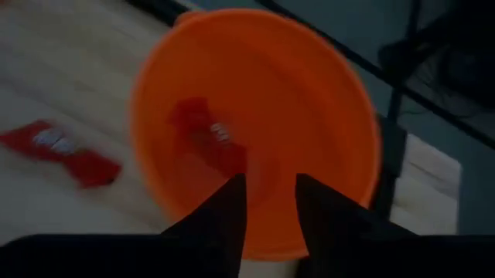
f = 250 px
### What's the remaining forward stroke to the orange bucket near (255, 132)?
5 inches

